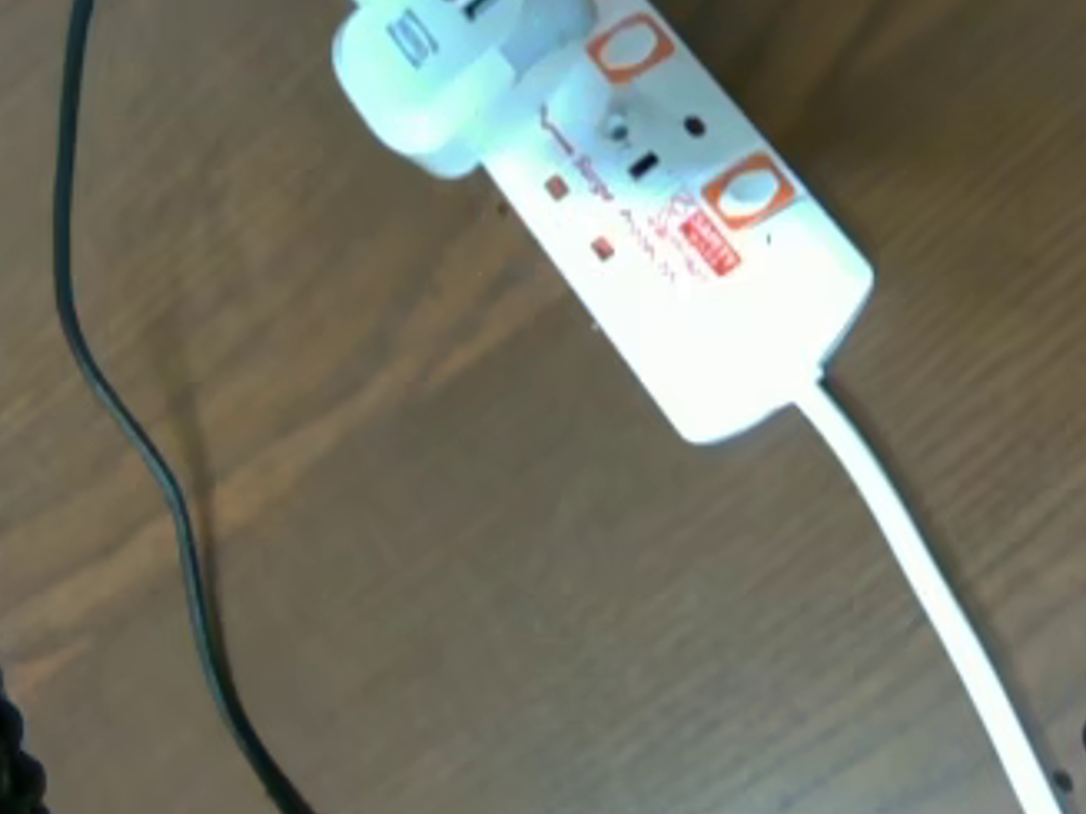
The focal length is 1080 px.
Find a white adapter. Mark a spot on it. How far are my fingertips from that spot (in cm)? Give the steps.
Where the fingertips would meet: at (522, 733), depth ≈ 9.5 cm
White adapter: at (529, 78), depth ≈ 28.5 cm
Forward = object depth - fingertip depth = 28.5 - 9.5 = 19.0 cm
Right of the fingertips ≈ 0.1 cm
Down from the fingertips ≈ -10.3 cm
Distance = √(forward² + right² + down²) = √(19.0² + 0.1² + (-10.3)²) = 21.6 cm
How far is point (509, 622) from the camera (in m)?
0.311
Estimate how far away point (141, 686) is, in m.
0.343
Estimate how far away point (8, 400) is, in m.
0.377
